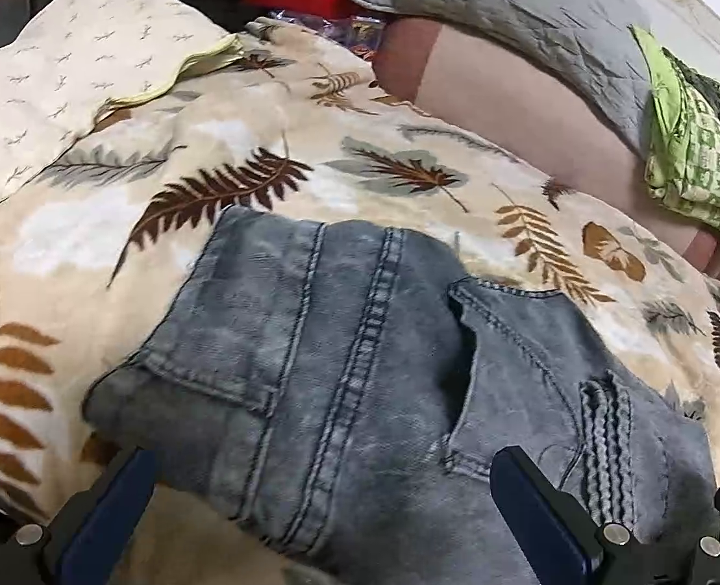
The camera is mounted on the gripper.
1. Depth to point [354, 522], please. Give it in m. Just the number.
0.125
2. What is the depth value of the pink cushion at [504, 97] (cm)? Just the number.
59.5
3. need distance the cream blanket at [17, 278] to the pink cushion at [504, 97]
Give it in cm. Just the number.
69.8
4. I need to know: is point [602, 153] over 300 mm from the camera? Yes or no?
yes
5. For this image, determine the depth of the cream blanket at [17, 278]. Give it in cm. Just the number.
17.2
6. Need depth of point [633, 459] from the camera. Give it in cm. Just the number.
20.9
